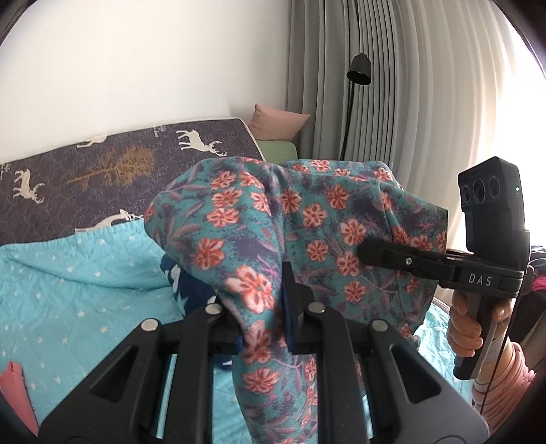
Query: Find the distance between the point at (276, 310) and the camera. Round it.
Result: 9 cm
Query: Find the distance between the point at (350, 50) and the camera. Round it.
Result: 87 cm
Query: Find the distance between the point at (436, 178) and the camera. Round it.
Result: 78 cm
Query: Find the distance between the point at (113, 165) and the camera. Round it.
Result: 73 cm
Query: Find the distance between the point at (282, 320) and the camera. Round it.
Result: 9 cm
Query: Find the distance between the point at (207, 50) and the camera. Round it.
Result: 94 cm
